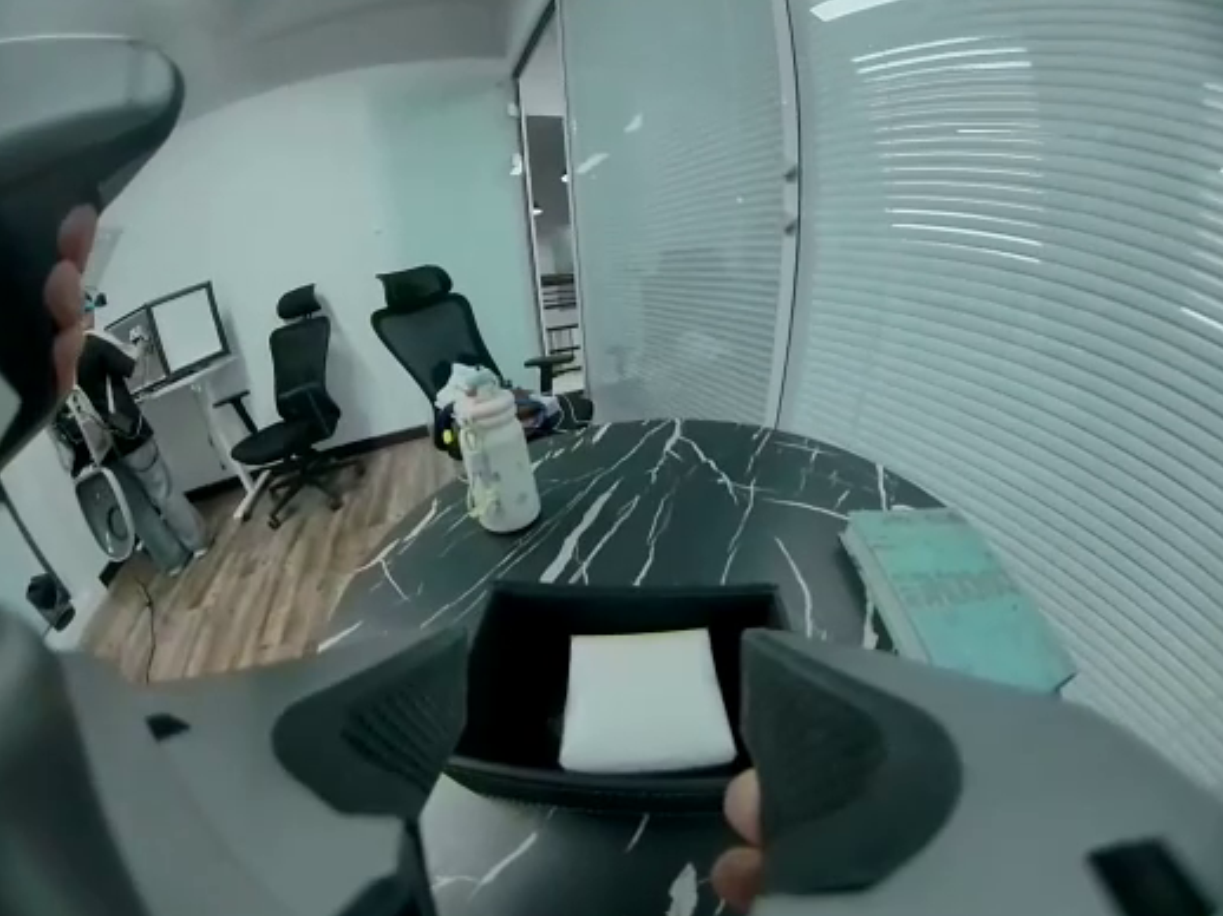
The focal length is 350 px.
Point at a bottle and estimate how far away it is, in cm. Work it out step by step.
Position in the image: (494, 445)
Edge pixels: (464, 458), (524, 446)
Size in the image = sqrt((524 - 464)^2 + (458 - 446)^2) = 61 px
Actual size: about 6.7 cm
Distance = focal length * actual size / size in the image = 350 * 6.7 / 61 = 38.4 cm
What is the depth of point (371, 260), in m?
1.796
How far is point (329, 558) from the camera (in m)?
1.426
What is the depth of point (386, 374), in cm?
214.7
